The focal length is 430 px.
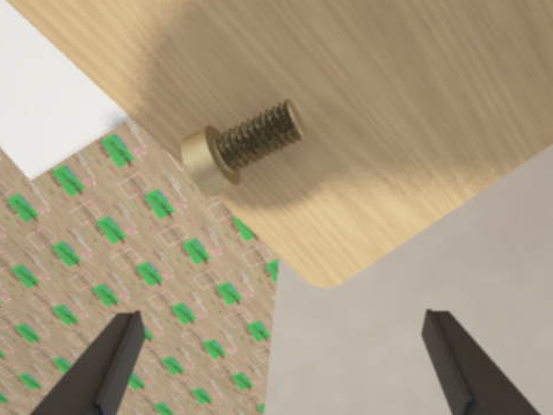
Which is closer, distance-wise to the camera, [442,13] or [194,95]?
[442,13]

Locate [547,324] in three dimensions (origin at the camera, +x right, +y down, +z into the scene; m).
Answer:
(0.191, 0.082, 0.295)

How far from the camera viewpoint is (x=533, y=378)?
26.9 cm

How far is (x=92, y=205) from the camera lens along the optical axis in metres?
1.339

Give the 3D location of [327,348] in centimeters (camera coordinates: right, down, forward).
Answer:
(4.7, 13.0, 38.9)

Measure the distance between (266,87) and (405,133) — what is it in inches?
2.80

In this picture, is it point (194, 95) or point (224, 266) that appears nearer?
point (194, 95)

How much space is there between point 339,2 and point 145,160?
1148 mm

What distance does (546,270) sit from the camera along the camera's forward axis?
333mm

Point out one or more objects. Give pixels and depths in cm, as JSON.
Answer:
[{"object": "bolt", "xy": [238, 147], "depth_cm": 19.4}]

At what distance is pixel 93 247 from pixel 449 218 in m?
1.243

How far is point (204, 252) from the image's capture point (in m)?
1.393

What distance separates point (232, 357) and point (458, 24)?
1.580 m

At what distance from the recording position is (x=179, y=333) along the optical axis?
1565mm

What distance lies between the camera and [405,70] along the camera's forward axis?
0.197 m

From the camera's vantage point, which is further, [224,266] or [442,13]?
[224,266]

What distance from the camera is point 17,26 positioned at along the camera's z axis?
0.200 metres

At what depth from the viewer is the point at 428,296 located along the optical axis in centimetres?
37.7
